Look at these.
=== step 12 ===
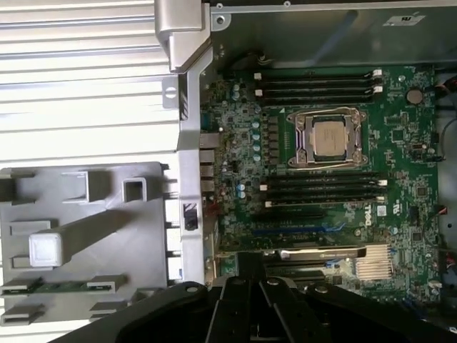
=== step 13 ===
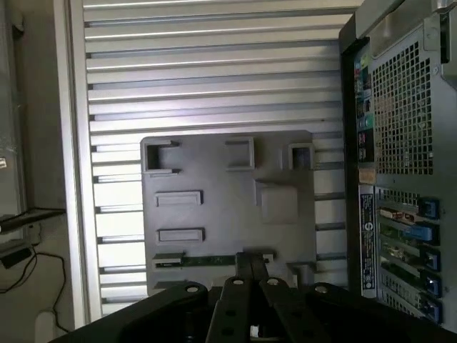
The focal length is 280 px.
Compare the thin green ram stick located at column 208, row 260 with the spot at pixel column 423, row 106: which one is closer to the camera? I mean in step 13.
The spot at pixel column 423, row 106
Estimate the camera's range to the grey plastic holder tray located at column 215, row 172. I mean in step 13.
Roughly 35.3 centimeters
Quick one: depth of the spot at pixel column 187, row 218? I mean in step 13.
Roughly 35.3 centimeters
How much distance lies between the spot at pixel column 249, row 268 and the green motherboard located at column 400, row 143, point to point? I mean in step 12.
Roughly 32.1 centimeters
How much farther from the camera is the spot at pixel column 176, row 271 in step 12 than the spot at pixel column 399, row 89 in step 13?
12.3 centimeters
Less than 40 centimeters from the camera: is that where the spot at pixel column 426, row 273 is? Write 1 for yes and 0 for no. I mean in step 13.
1
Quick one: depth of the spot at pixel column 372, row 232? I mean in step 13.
Roughly 34.6 centimeters
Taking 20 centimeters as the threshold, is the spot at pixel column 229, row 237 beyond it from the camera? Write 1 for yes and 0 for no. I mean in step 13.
1
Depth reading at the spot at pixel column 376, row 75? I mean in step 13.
Roughly 29.5 centimeters
